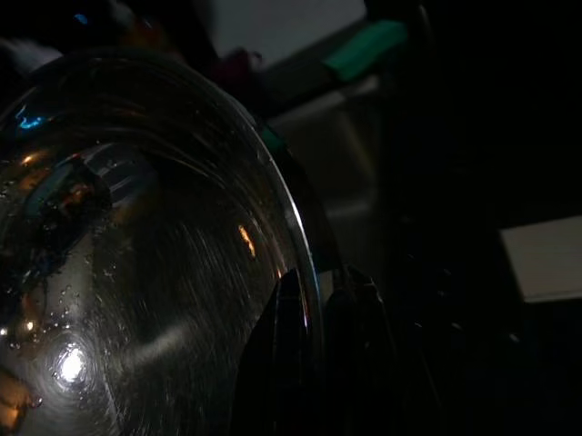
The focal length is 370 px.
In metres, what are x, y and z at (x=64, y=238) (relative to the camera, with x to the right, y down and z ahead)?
(-0.103, 0.010, 0.168)

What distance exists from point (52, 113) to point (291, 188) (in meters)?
0.12

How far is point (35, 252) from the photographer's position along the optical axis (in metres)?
0.17

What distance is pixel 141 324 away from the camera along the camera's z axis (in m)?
0.15

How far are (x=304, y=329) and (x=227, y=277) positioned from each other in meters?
0.06

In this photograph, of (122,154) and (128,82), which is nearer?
(128,82)

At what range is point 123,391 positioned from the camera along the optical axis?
14.9 centimetres

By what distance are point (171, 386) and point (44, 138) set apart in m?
0.11

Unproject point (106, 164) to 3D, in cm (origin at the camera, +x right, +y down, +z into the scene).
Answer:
(-8.0, -2.3, 16.0)

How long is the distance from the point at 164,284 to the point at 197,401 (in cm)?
4.5

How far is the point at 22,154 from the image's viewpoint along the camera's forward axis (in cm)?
15.8

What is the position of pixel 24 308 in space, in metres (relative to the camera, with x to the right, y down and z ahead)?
(-0.122, 0.042, 0.168)

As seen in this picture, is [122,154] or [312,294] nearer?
[312,294]

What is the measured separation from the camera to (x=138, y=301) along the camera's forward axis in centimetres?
15.1

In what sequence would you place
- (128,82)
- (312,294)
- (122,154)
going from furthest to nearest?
1. (122,154)
2. (128,82)
3. (312,294)

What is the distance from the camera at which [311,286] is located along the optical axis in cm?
8.0

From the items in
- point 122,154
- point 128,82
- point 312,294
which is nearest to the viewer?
point 312,294

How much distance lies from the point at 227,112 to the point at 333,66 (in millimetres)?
475

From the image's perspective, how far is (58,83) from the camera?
13.3 centimetres

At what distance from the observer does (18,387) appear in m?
0.16

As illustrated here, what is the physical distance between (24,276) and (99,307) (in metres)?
0.04

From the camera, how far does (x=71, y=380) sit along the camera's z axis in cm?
16.0

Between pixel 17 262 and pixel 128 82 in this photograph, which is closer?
pixel 128 82
